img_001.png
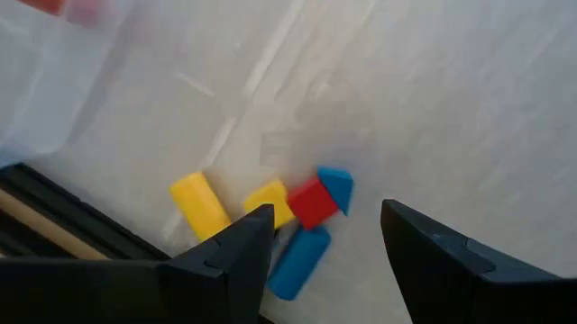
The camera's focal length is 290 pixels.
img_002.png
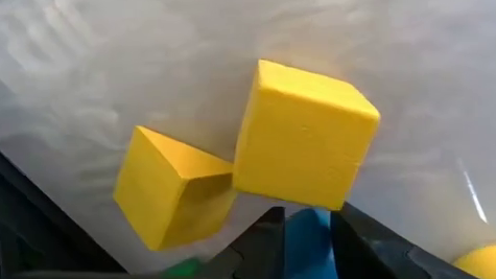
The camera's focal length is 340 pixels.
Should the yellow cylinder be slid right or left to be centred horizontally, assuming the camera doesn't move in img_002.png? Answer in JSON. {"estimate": "left"}
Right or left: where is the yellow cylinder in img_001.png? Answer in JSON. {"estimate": "left"}
